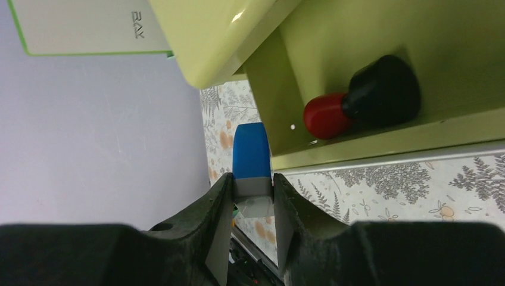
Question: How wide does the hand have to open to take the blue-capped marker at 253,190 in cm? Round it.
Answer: 2 centimetres

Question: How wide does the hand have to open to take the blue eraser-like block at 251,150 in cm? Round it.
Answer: 2 centimetres

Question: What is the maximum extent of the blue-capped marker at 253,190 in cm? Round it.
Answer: 6 centimetres

